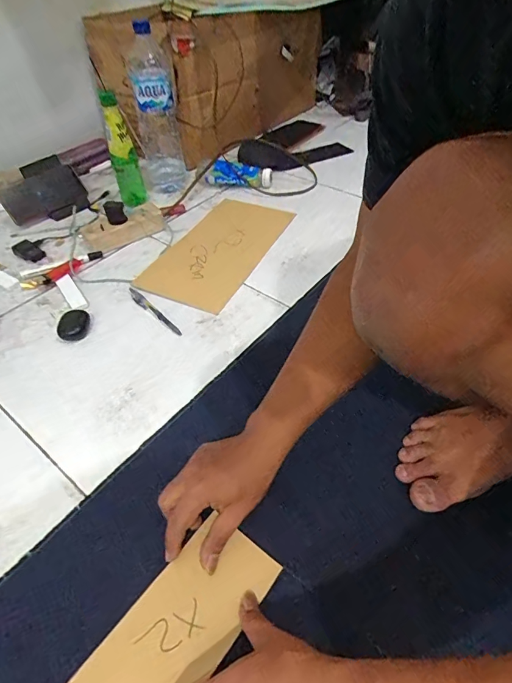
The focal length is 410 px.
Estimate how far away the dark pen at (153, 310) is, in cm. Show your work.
Opposite edges: (129, 288), (180, 336)
True size across the line of sight ≈ 11.5 cm
Size in the image = √((180 − 129)² + (336 − 288)²) = 70 px
Distance from the camera = focal length × true size / size in the image = 410 × 11.5 / 70 = 67.4 cm
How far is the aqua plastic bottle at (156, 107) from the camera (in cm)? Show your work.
Opposite edges: (141, 20), (171, 193)
True size across the line of sight ≈ 37.2 cm
Size in the image = √((171 − 141)² + (193 − 20)²) = 176 px
Distance from the camera = focal length × true size / size in the image = 410 × 37.2 / 176 = 86.7 cm
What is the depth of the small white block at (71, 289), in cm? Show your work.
Opposite edges: (64, 275), (85, 309)
True size across the line of sight ≈ 6.7 cm
Size in the image = √((85 − 64)² + (309 − 275)²) = 40 px
Distance from the camera = focal length × true size / size in the image = 410 × 6.7 / 40 = 68.7 cm
